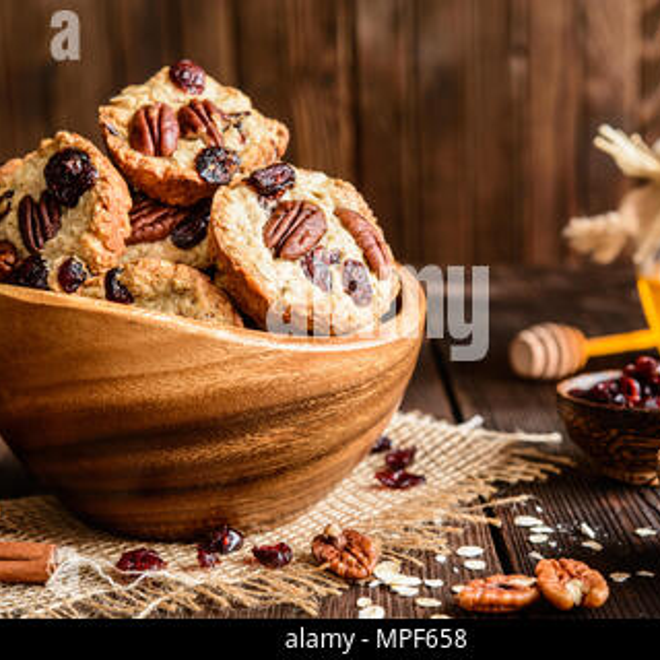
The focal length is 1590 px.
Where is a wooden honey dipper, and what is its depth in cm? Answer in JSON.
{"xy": [568, 349], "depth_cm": 87.1}
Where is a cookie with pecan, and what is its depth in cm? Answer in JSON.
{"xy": [188, 135], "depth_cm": 65.5}
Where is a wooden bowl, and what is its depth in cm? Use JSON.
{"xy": [180, 405], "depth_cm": 58.8}
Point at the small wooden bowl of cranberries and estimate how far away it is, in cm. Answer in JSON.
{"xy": [638, 415], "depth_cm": 68.3}
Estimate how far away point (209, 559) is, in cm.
61.0
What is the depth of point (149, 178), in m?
0.637
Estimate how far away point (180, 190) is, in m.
0.642
